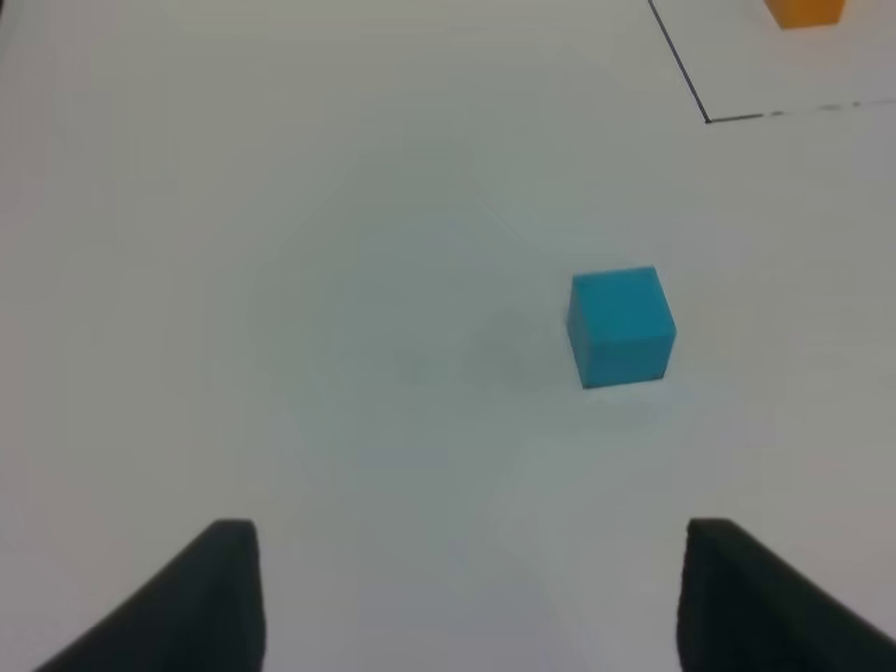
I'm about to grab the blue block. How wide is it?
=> Around 2.0 in
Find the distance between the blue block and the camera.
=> Around 15.4 in
